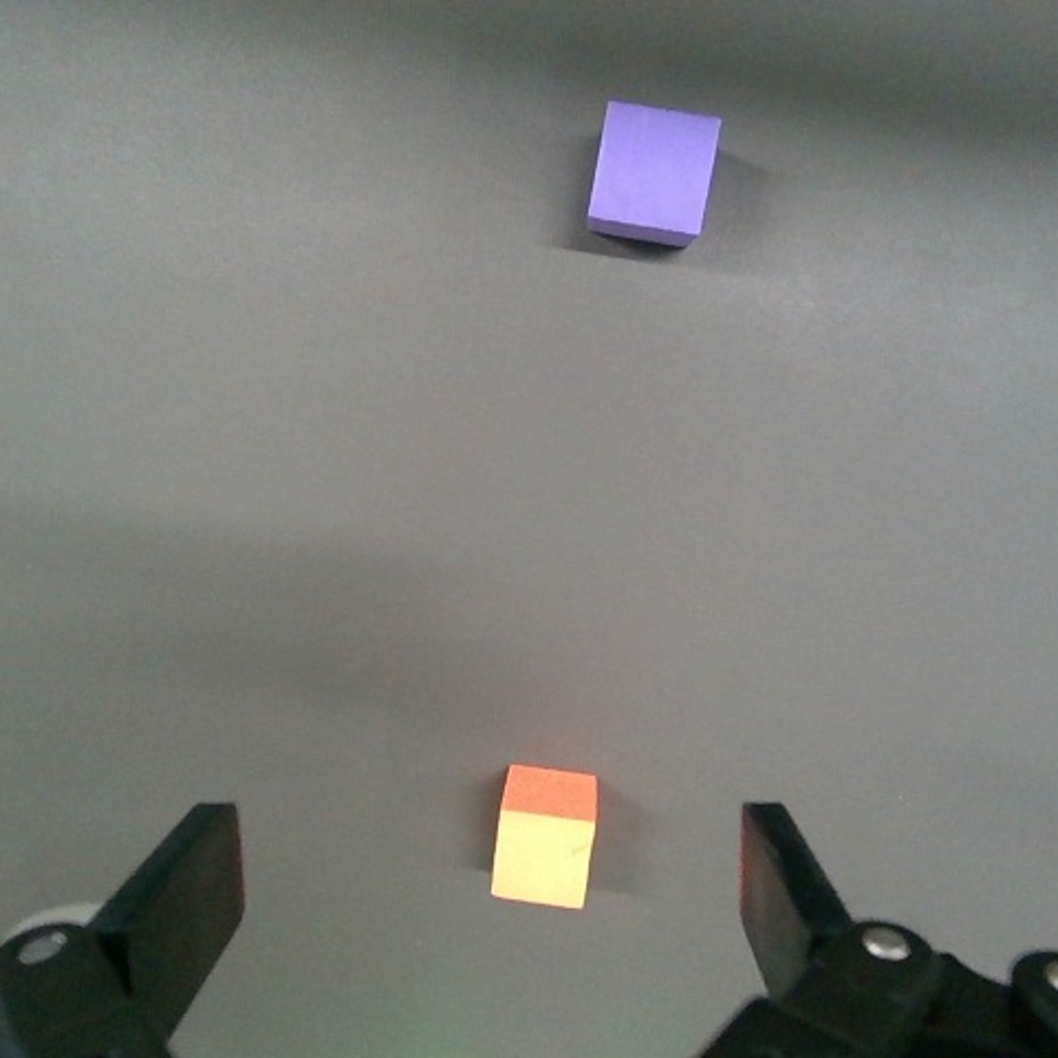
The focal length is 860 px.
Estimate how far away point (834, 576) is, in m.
0.547
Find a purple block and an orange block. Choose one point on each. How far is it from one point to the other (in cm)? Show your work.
Purple block: at (657, 168), depth ≈ 46.2 cm
Orange block: at (545, 838), depth ≈ 53.9 cm
Offset across the image ≈ 39.6 cm
Depth offset = 53.9 - 46.2 = 7.7 cm
Total distance = √(offset across the image² + depth offset²) = √(39.6² + 7.7²) = 40.3 cm
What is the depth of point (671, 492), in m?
0.543
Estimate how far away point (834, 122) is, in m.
0.494
